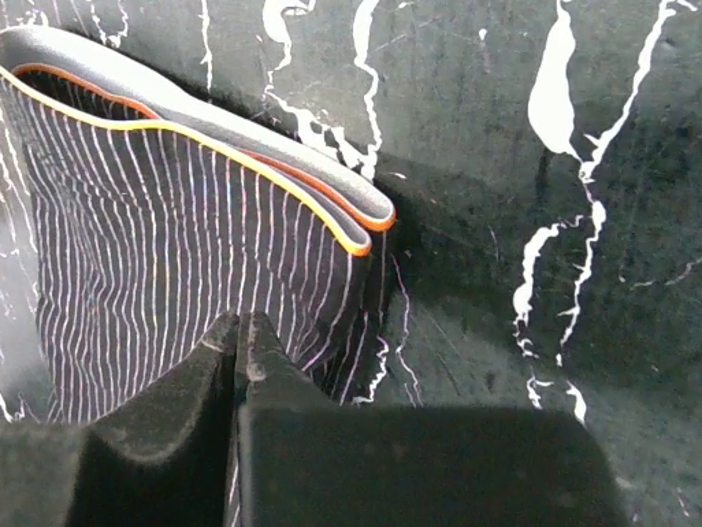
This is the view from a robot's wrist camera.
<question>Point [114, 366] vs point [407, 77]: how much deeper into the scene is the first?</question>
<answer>118 mm</answer>
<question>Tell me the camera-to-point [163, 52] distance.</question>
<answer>171 mm</answer>
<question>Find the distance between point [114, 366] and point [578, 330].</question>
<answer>195 mm</answer>
